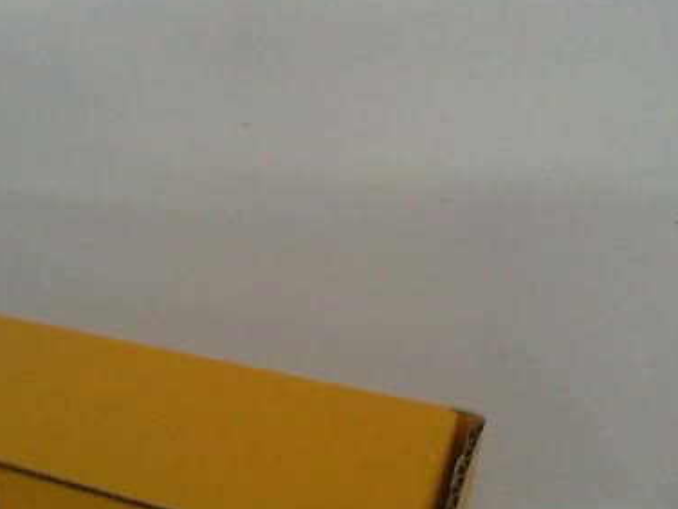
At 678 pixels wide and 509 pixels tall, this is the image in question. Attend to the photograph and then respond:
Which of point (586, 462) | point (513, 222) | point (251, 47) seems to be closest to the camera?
point (586, 462)

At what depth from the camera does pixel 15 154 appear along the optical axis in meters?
0.261

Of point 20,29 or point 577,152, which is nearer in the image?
point 577,152

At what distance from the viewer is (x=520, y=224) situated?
0.754 feet

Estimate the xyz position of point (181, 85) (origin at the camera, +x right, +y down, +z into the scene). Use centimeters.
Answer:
(-6.0, -6.4, 26.9)

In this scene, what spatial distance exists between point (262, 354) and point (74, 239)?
80 mm

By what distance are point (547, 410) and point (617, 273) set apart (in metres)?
0.050

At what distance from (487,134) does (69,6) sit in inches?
7.16

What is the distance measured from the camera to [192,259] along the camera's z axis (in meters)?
0.235

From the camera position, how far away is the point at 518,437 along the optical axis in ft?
0.658

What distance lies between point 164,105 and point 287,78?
0.047 meters

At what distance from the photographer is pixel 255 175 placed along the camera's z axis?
0.812 ft

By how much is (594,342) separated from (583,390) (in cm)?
1.6

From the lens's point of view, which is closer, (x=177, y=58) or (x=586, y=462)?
(x=586, y=462)

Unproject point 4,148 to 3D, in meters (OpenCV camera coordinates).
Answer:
(-0.125, -0.039, 0.263)

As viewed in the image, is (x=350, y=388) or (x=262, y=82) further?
(x=262, y=82)

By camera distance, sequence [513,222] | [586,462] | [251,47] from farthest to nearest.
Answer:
[251,47]
[513,222]
[586,462]

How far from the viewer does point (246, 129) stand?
0.842 feet

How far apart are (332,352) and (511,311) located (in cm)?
5.6

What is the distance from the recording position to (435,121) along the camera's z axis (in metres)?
0.251

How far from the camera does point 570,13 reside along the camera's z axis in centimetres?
26.7

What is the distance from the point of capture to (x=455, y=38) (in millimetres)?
267

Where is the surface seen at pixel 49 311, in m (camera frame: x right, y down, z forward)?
(-0.095, 0.019, 0.231)
